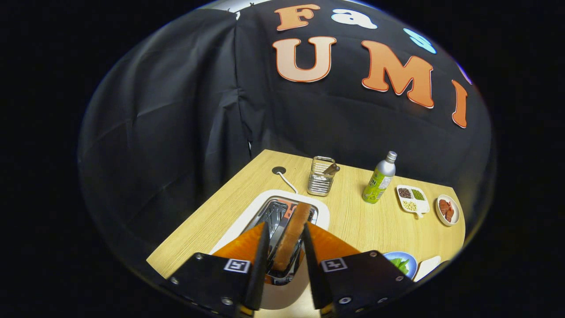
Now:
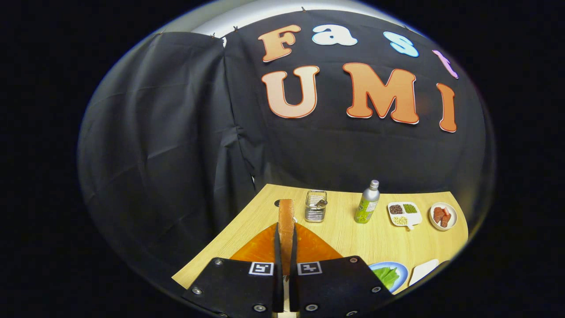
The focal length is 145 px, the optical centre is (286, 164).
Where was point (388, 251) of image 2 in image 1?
[397, 237]
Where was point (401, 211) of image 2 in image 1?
[409, 196]
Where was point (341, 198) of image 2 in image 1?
[347, 173]
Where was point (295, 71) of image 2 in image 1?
[311, 40]
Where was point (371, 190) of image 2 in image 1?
[387, 162]
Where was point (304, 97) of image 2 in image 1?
[317, 63]
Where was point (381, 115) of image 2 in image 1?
[397, 92]
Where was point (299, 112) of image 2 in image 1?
[310, 77]
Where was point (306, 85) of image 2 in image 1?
[320, 52]
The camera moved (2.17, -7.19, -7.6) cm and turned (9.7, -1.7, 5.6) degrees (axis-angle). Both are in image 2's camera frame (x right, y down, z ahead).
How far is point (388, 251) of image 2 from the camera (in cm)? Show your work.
In image 1: (397, 237)
Lens distortion: too large to triangulate
Estimated depth ≈ 29.7 cm
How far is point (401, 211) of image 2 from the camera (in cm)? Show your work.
In image 1: (409, 196)
Lens distortion: too large to triangulate
Estimated depth ≈ 43.7 cm
